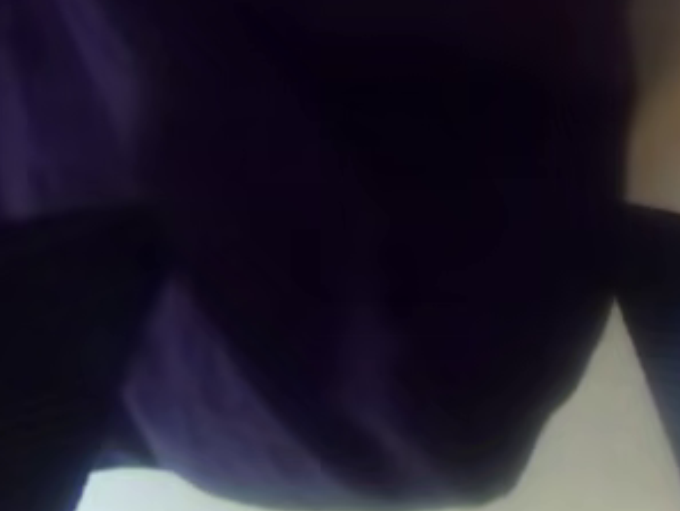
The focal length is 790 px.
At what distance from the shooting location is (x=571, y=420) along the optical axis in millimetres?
148

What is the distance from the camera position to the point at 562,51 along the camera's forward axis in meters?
0.09

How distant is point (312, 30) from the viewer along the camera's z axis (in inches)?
3.60

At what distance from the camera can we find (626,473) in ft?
0.49

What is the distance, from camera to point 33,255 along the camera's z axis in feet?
0.25

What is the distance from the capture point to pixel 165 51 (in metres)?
0.09

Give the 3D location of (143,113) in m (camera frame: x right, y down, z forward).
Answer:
(-0.023, -0.016, 0.089)

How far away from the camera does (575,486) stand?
0.16 metres

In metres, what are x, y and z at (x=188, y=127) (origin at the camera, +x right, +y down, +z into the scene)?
(-0.017, -0.014, 0.088)

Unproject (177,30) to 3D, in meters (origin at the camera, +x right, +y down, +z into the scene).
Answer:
(-0.019, -0.025, 0.087)

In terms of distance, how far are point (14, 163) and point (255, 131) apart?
0.06 m

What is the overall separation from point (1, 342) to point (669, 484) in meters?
0.13

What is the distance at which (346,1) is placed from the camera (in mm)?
90

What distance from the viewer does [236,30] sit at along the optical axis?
0.287 ft
